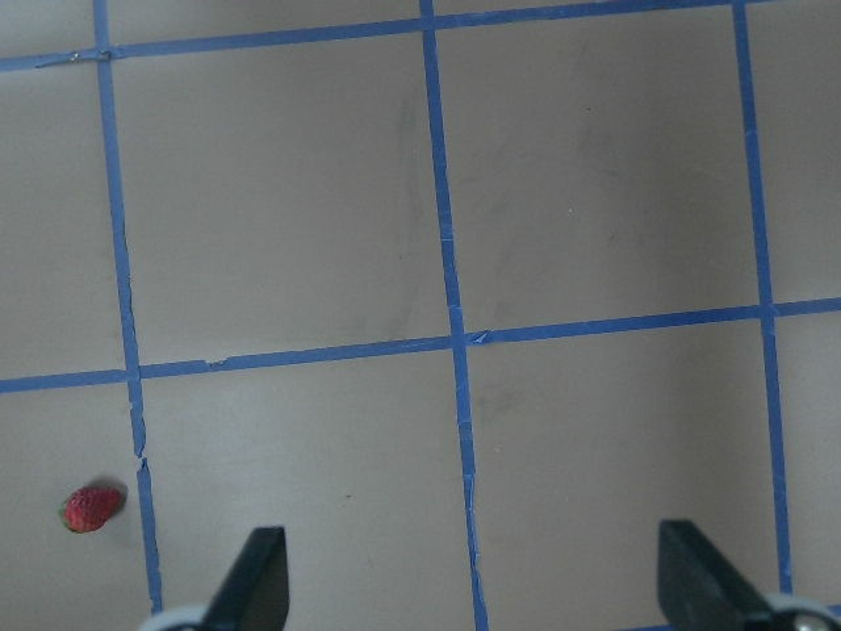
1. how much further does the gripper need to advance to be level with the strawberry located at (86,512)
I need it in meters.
roughly 0.254m
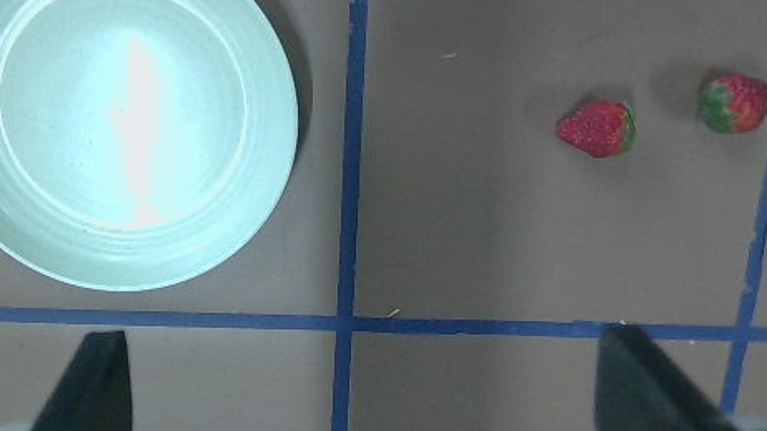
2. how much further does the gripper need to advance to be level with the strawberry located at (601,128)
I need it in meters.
roughly 0.256m
